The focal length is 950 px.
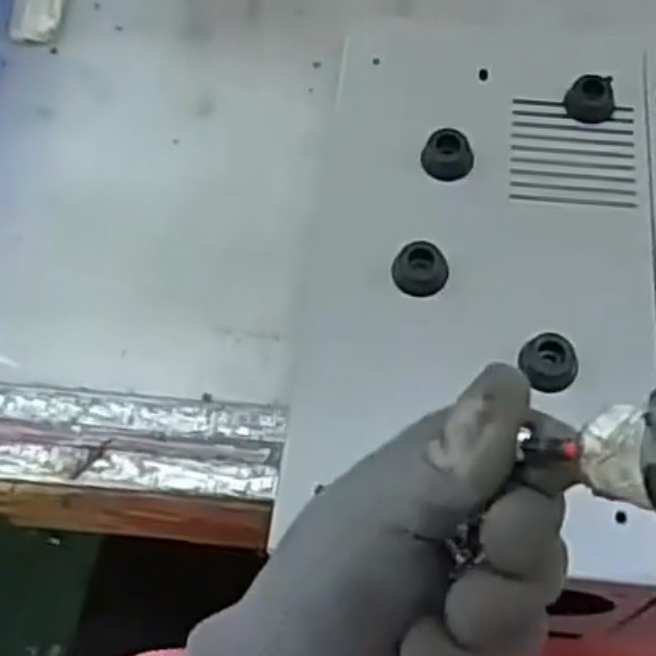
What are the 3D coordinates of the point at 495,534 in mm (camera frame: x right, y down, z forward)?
(49, 60, 283)

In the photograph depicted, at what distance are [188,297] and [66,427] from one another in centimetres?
7.5

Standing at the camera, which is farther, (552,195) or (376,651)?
(552,195)

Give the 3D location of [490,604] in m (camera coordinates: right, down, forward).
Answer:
(0.047, 0.079, 0.283)

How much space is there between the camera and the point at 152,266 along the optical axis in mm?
452

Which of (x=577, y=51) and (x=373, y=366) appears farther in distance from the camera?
(x=577, y=51)

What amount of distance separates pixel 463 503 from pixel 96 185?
0.271 m

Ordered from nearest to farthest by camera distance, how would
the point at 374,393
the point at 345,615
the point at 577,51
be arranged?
1. the point at 345,615
2. the point at 374,393
3. the point at 577,51

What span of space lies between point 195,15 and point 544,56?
0.627ft

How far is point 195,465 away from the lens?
1.363 ft

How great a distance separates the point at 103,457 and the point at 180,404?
0.123 ft

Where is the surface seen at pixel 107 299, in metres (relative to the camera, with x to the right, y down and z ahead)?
(-0.099, -0.014, 0.447)

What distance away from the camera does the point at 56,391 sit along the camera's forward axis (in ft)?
1.420

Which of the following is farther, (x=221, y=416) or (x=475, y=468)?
(x=221, y=416)

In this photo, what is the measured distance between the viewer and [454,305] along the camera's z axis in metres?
0.414

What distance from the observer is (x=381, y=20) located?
0.490 meters

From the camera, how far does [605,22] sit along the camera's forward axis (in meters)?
0.478

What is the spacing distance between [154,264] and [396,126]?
133mm

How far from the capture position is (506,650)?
0.297m

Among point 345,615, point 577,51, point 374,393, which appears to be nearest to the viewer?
point 345,615

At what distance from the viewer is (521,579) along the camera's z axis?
0.942 ft

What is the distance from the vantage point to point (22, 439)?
422 mm

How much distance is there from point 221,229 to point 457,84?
13.6 centimetres
